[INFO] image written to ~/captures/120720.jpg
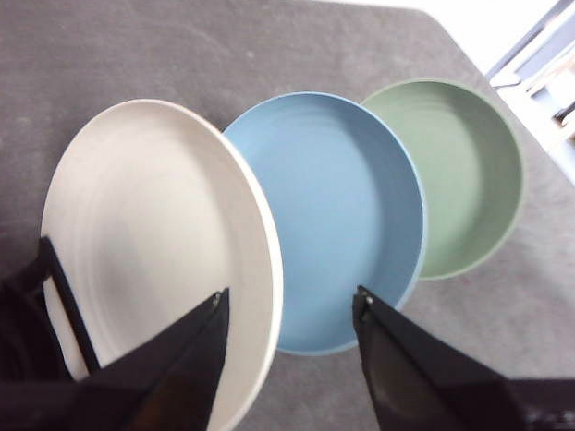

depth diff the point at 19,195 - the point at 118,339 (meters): 0.078
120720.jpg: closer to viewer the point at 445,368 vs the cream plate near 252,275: point at 445,368
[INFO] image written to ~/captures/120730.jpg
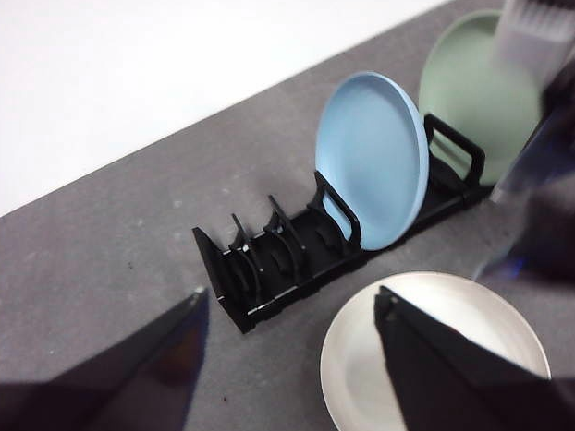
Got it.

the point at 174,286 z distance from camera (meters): 0.566
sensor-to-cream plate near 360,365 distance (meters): 0.431
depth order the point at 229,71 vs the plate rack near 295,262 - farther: point at 229,71
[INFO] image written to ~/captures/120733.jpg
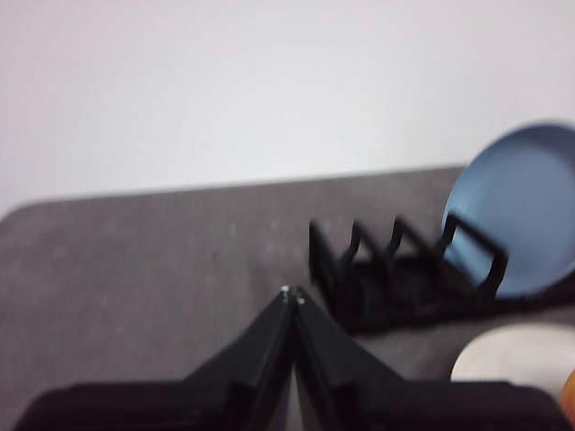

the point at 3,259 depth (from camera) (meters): 0.566
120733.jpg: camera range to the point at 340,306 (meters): 0.395
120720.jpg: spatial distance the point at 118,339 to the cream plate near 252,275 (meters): 0.123
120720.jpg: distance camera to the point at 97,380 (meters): 0.076
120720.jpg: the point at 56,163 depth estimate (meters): 0.382
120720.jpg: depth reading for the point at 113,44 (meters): 0.491
